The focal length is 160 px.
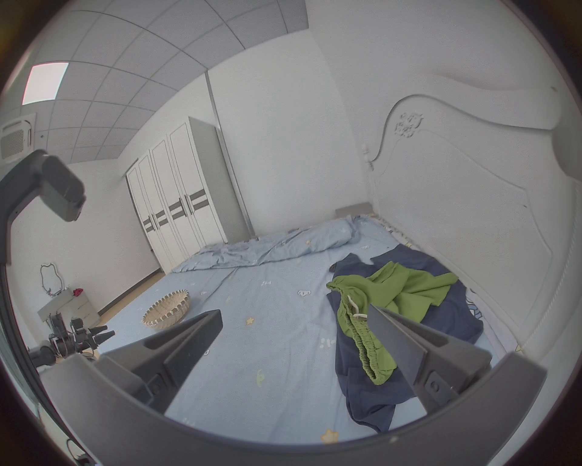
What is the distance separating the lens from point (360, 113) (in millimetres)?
955

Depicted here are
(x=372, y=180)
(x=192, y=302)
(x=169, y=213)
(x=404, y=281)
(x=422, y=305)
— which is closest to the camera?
(x=422, y=305)

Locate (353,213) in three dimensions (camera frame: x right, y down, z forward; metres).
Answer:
(0.612, -0.194, 1.453)

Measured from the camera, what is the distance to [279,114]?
1.593 m

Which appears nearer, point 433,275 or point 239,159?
point 433,275

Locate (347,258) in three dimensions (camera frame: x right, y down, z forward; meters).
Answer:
(0.277, 0.121, 0.735)

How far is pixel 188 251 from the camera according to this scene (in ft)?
6.089

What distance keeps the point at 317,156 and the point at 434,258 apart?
1583 millimetres

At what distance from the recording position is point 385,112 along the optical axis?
1.901 feet

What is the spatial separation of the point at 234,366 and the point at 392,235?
94.1cm

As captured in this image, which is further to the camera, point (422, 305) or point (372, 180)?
point (372, 180)

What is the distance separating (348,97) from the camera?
3.627ft

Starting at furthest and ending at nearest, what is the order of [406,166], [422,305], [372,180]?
[372,180], [406,166], [422,305]

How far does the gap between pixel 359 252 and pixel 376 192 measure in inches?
25.24

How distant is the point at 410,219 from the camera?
673mm

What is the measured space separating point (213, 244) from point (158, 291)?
0.838 meters

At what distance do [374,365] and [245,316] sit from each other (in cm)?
47.9

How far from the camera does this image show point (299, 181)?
1.822 meters

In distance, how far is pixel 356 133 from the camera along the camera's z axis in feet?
4.272

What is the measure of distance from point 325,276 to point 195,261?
1.139m

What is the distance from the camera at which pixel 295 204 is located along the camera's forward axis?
1923 mm

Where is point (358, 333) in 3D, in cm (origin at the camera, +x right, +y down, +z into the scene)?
(14.3, 20.9, 28.1)

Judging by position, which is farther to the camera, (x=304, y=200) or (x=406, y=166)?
(x=304, y=200)
